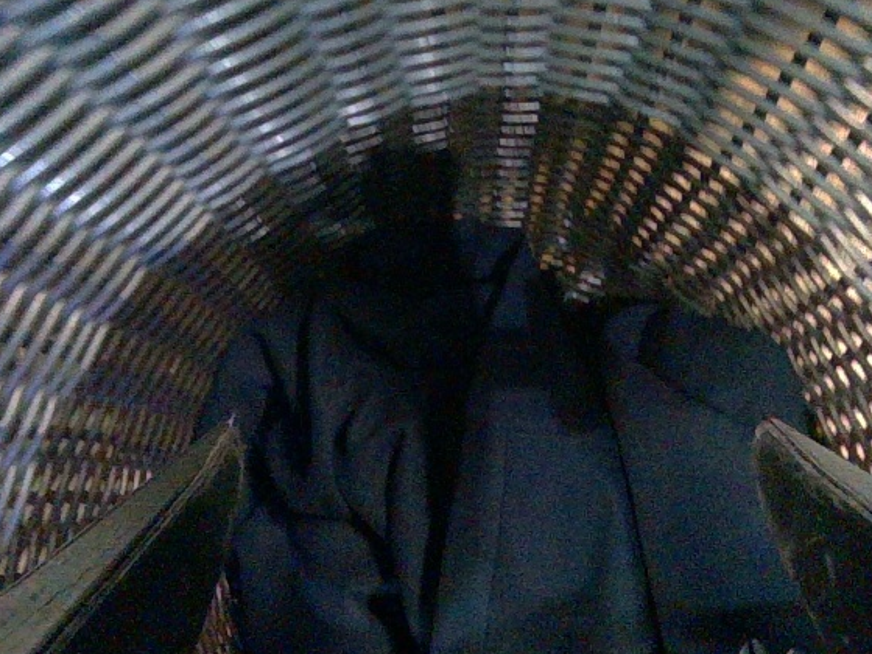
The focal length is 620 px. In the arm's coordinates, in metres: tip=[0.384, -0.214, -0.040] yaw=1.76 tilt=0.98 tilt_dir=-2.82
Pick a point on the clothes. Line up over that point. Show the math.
Clothes: at (556, 541)
Going straight down, the gripper lands at: (524, 532)
Gap right in the image ≈ 0.013 m
Gap up in the image ≈ -0.003 m
Image right, in the arm's axes = (cos(yaw), sin(yaw)) = (cos(1.76), sin(1.76)) = (-0.188, 0.982)
Image up, in the arm's axes = (-sin(yaw), cos(yaw)) = (-0.982, -0.188)
Move = gap right × image right + gap up × image up = 0.013 × (-0.188, 0.982) + (-0.003) × (-0.982, -0.188) = (0.001, 0.013) m
Goal = tip + move = (0.384, -0.214) + (0.001, 0.013) = (0.385, -0.201) m
Length of the move = √(0.001² + 0.013²) = 0.013 m
Lined up already (within 0.02 m)? 0.013 < 0.02, so yes
